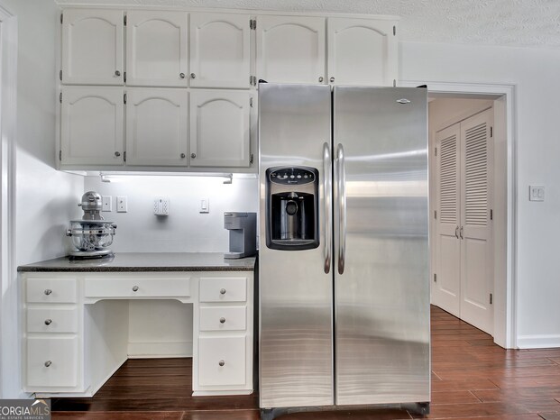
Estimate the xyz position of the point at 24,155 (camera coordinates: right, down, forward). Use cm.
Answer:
(-146, -31, 177)

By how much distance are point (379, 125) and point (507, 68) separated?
69.9 inches

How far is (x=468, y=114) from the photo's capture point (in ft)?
10.3

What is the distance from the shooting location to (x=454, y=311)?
3.40m

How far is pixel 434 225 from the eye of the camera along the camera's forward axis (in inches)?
150

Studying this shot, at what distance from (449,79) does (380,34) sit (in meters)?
0.78

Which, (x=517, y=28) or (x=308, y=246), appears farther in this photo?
(x=517, y=28)

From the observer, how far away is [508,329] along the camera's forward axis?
2.56 meters

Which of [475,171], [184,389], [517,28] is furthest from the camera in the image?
[475,171]

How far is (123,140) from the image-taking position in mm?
2065

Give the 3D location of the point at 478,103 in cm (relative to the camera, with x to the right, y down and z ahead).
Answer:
(188, -101, 299)

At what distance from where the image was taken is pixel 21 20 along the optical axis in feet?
5.70

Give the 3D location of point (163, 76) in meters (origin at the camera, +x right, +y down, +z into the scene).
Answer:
(-0.77, -0.89, 2.07)

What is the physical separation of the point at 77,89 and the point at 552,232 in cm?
373

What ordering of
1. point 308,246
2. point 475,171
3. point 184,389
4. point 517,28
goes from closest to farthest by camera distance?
point 308,246 → point 184,389 → point 517,28 → point 475,171

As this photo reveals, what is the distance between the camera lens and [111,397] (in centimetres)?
186

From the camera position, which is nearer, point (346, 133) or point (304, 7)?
point (346, 133)

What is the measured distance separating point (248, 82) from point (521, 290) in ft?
8.84

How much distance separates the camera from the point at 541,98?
2.61m

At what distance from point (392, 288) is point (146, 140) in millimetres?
1774

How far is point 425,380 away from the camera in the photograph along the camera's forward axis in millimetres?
1691

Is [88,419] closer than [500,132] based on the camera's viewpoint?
Yes

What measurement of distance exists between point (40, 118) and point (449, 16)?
275 centimetres
